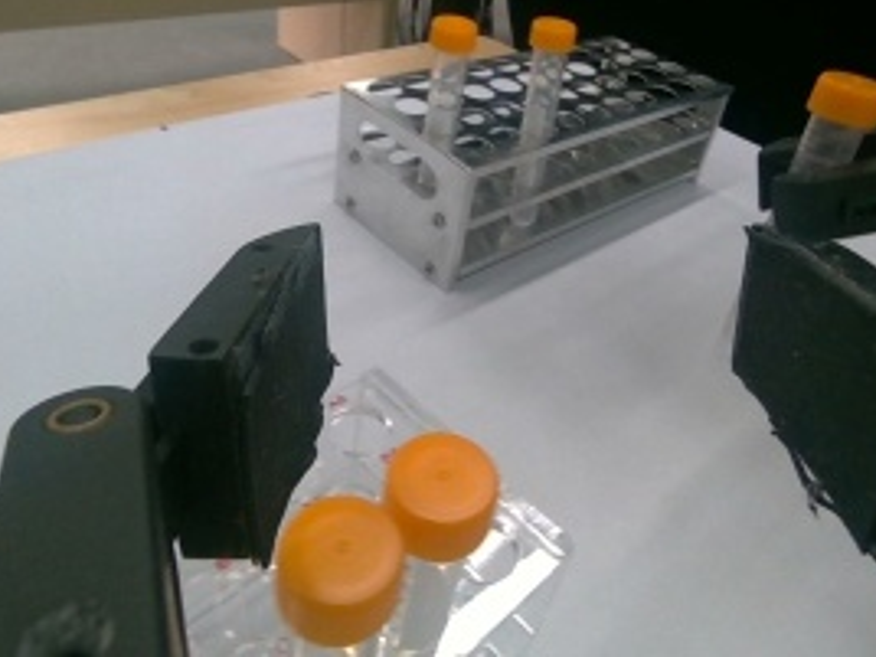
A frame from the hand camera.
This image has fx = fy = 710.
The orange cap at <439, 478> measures 1.9 cm across.
